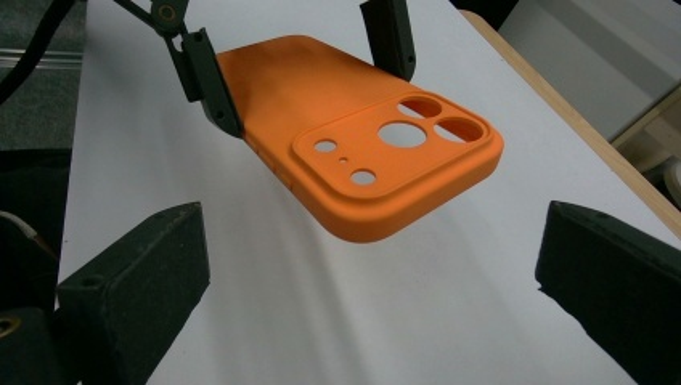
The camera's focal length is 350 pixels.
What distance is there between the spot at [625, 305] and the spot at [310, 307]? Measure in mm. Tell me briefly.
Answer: 159 millimeters
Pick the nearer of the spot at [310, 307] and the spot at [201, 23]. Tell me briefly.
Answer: Should be the spot at [310, 307].
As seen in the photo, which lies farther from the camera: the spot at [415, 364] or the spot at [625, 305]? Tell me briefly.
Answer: The spot at [415, 364] lies farther out.
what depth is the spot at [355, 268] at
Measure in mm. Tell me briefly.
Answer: Somewhere near 225 millimeters.
